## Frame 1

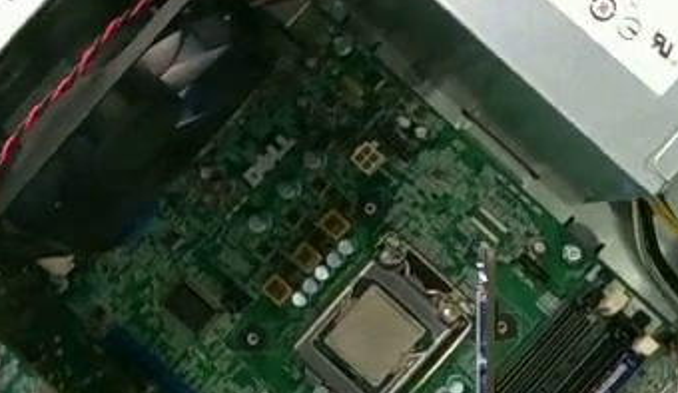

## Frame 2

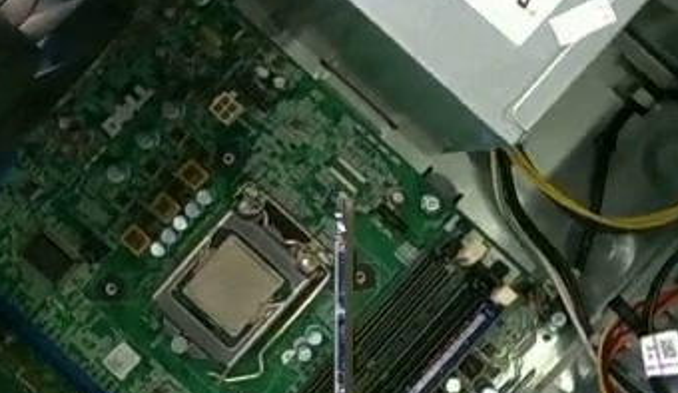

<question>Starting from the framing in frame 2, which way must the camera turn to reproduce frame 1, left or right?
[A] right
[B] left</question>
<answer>B</answer>
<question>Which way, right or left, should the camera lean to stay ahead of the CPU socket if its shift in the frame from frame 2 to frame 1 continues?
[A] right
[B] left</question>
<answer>A</answer>
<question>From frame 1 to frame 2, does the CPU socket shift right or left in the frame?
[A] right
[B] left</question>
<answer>B</answer>
